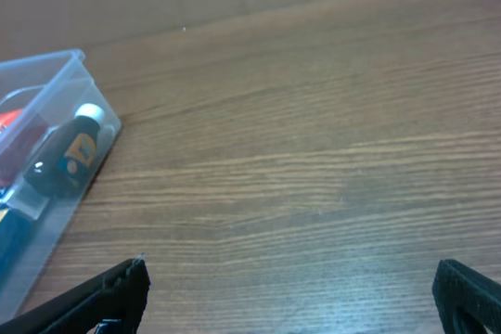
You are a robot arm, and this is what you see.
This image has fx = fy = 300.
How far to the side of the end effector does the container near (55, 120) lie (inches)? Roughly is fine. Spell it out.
nine inches to the left

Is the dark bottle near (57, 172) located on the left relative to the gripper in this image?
yes

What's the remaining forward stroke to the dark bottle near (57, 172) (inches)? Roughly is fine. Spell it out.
eight inches

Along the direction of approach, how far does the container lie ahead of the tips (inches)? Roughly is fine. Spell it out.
nine inches

